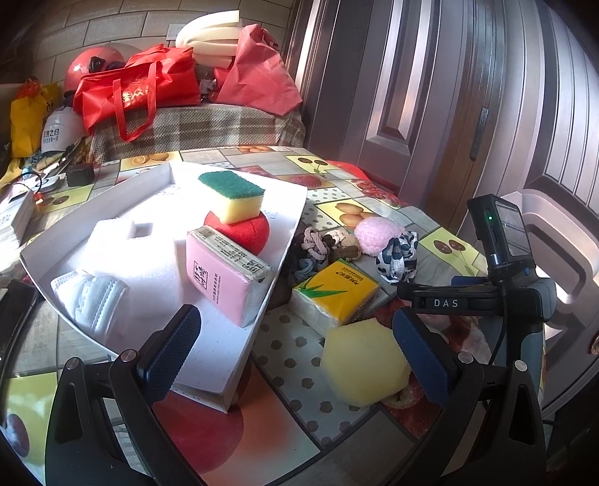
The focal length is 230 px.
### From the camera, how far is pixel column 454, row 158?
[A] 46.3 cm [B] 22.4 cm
A

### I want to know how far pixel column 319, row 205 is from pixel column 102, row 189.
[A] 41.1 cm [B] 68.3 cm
A

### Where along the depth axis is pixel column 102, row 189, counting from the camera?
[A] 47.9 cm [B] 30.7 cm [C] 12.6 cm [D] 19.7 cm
B

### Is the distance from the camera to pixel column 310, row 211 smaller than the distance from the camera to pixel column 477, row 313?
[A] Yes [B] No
B

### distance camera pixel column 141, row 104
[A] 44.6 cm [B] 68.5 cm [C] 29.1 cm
A

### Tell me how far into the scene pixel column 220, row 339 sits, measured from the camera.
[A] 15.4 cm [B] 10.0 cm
A

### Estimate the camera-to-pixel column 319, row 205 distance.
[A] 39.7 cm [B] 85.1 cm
A

